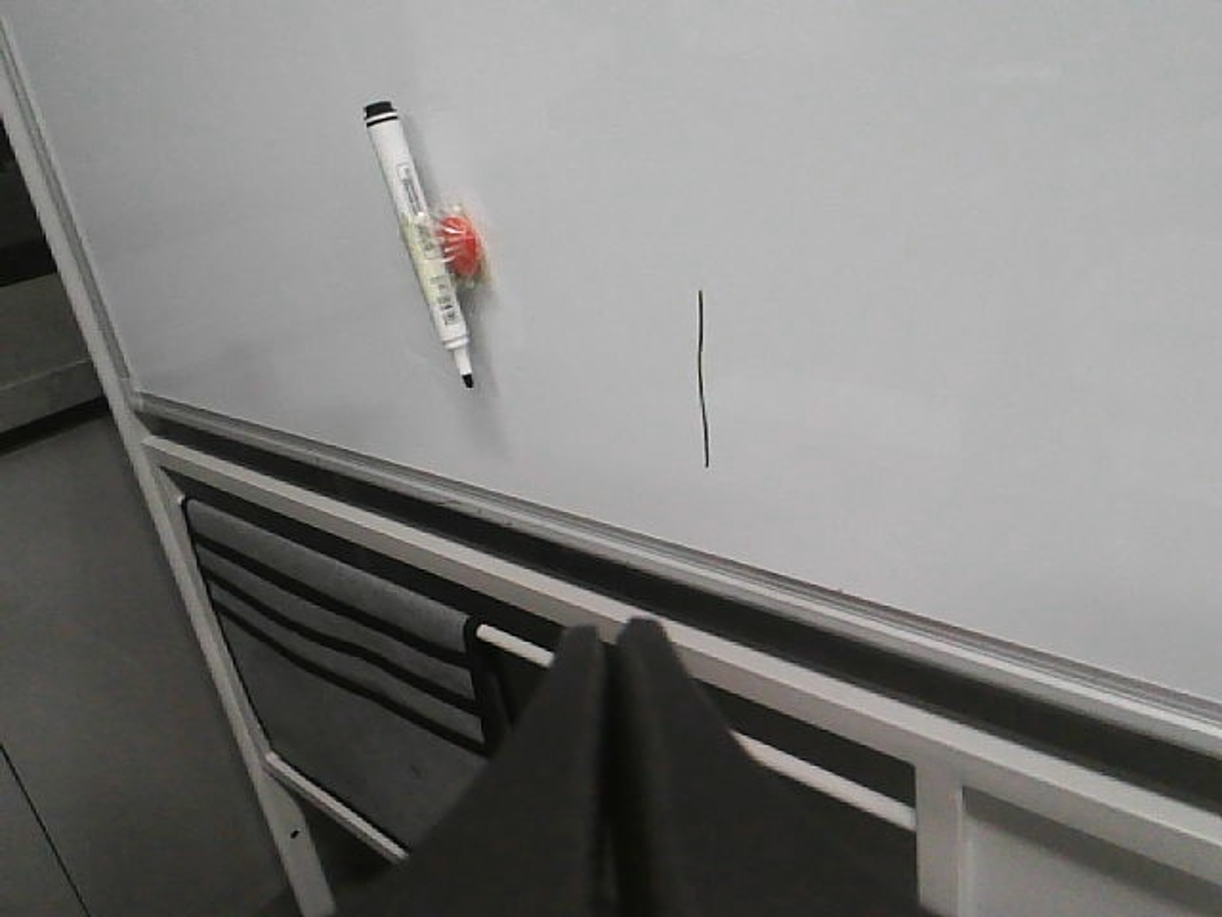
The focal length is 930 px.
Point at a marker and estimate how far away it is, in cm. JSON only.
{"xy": [417, 230], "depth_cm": 43.1}
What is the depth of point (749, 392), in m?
0.374
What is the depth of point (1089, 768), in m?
0.353
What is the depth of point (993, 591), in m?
0.340
